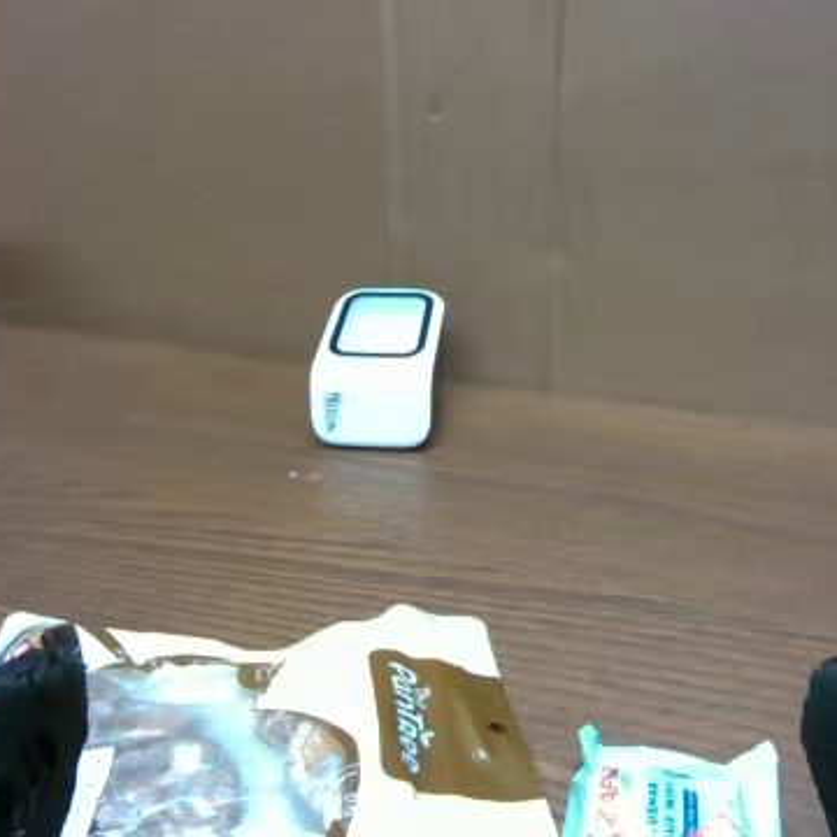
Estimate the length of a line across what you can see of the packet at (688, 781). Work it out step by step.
Actual size: about 7.2 cm
Edges: (573, 781), (775, 781)
Size in pixels = 775 - 573 = 202 px
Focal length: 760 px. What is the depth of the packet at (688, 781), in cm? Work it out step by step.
Distance from the camera = focal length * actual size / size in pixels = 760 * 7.2 / 202 = 27.1 cm
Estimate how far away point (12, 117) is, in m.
0.760
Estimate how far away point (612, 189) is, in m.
0.564
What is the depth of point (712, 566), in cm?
41.8
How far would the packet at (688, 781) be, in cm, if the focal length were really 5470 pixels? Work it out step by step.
Distance from the camera = focal length * actual size / size in pixels = 5470 * 7.2 / 202 = 195.0 cm
